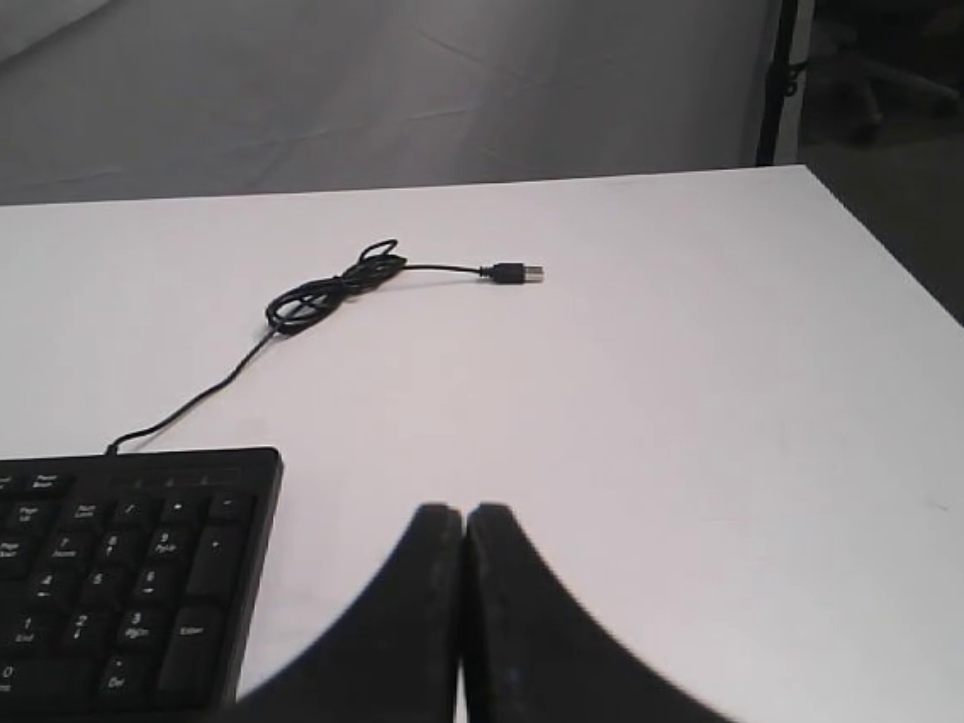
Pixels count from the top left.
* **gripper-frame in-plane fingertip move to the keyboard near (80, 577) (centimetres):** 13.8 to the left, 10.7 down
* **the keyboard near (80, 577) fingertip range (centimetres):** 24.3
